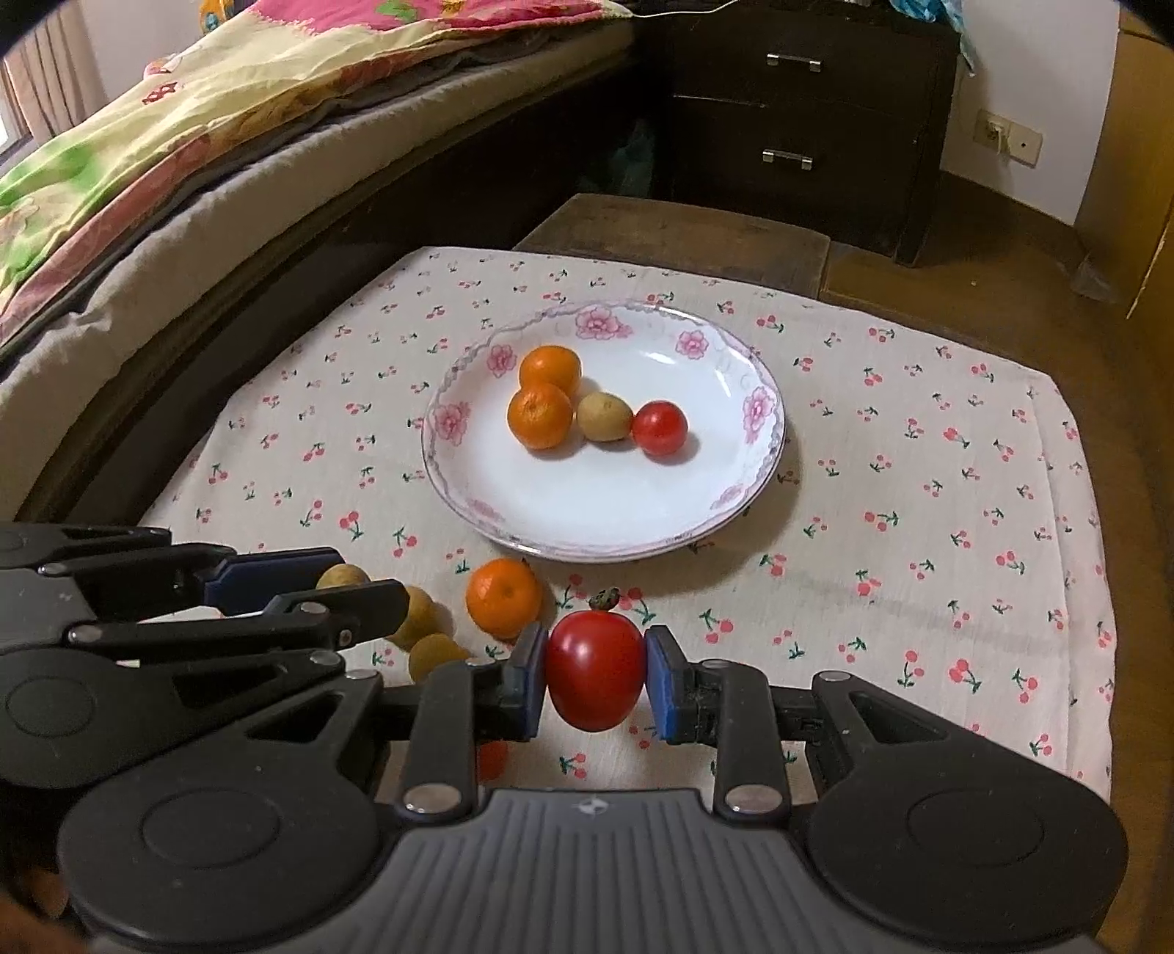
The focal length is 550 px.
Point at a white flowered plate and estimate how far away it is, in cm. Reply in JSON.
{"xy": [588, 514], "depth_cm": 26.8}
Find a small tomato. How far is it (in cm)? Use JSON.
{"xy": [661, 428], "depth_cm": 26.9}
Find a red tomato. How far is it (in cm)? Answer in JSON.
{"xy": [596, 670], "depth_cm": 12.9}
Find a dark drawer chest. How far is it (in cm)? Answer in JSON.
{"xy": [800, 111], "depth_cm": 71.3}
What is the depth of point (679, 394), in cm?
30.8
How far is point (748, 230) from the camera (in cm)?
45.8
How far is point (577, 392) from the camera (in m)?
0.316
